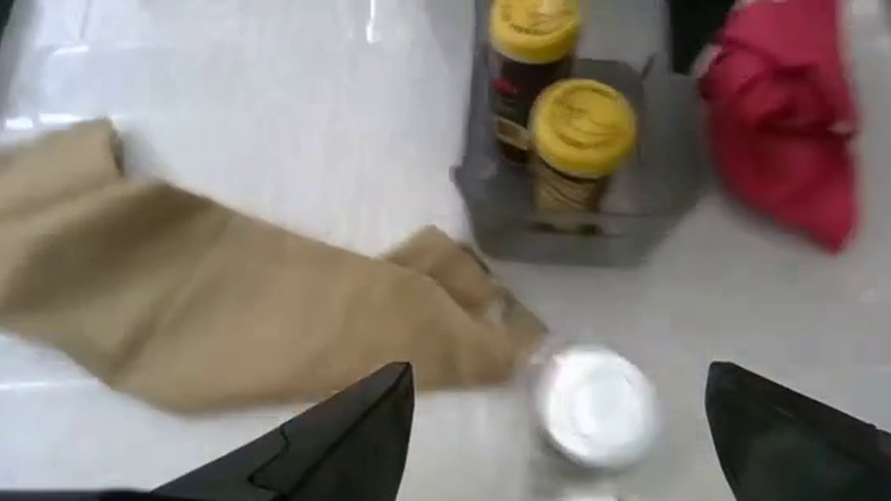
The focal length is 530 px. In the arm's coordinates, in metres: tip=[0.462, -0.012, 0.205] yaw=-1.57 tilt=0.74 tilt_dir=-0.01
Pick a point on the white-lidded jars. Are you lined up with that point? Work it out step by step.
White-lidded jars: pixel (595, 404)
Where the gripper would land if it went straight down: (535, 470)
Offset right in the picture ≈ 0.021 m
Offset up in the picture ≈ 0.017 m
Picture right, in the arm's axes = (cos(yaw), sin(yaw)) = (cos(-1.57), sin(-1.57)) = (0.001, -1.000)
Picture up, in the arm's axes = (-sin(yaw), cos(yaw)) = (1.000, 0.001)
Move = offset right * picture right + offset up * picture up = 0.021 * (0.001, -1.000) + 0.017 * (1.000, 0.001) = (0.017, -0.021) m
Target = tip + move = (0.462, -0.012) + (0.017, -0.021) = (0.479, -0.033) m
Distance to move = sqrt(0.017^2 + (-0.021)^2) = 0.027 m
Lined up (within 0.02 m)? 0.027 >= 0.02, so no
